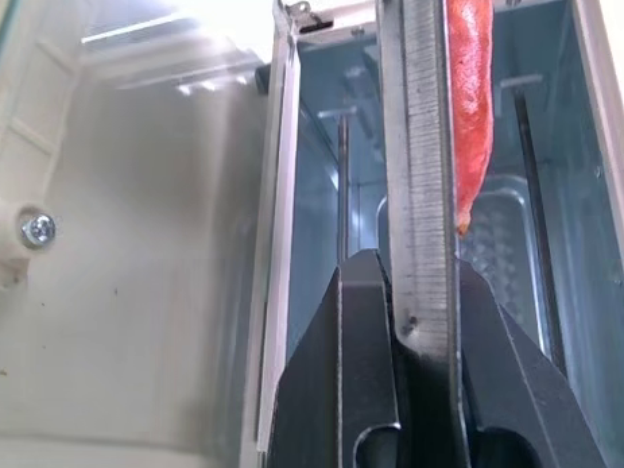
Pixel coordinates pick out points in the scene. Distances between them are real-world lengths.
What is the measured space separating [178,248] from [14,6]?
11.9 cm

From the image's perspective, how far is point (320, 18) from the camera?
283 mm

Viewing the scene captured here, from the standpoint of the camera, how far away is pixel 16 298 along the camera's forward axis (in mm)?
164

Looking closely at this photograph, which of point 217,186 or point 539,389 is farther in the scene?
point 217,186

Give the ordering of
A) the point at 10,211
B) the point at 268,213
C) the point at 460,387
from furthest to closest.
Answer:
1. the point at 268,213
2. the point at 10,211
3. the point at 460,387

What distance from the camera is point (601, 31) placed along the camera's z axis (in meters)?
0.207

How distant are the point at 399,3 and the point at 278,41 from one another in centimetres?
22.4

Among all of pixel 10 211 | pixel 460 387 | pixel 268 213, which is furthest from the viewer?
pixel 268 213

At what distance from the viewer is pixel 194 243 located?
261 mm

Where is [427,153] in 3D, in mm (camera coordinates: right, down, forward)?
(13, -9, 61)

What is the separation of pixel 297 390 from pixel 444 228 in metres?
0.025

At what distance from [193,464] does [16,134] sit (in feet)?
0.471

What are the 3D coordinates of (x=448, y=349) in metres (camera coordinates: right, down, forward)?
(0.015, 0.013, 0.060)

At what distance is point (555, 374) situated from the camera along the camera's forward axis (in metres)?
0.061

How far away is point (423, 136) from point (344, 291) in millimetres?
23

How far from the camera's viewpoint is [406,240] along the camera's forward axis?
6.4cm

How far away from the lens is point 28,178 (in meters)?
0.173

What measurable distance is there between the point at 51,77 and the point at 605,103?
0.667ft

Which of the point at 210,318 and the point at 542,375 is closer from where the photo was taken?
the point at 542,375

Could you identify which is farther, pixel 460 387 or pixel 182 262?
pixel 182 262

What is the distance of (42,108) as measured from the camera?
182mm

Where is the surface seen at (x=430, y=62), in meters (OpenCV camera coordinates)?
(0.014, -0.020, 0.062)

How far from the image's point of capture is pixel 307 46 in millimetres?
291
